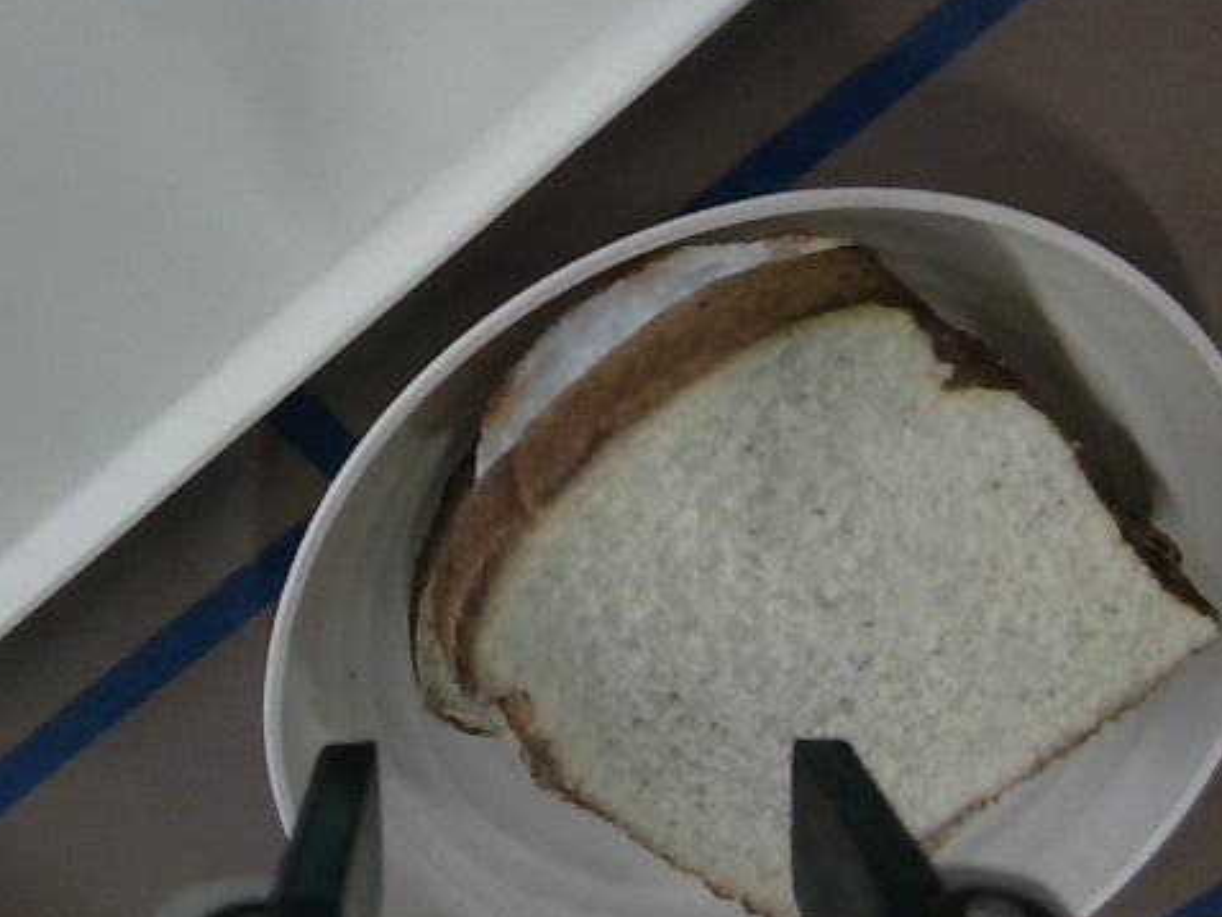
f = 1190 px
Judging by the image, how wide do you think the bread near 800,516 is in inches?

4.0 inches

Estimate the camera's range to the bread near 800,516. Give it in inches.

7.4 inches

